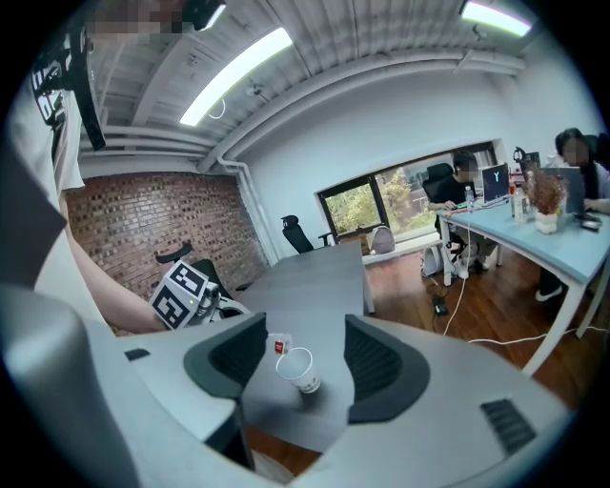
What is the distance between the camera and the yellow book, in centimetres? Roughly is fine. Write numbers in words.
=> can't see any yellow book
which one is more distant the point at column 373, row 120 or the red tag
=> the point at column 373, row 120
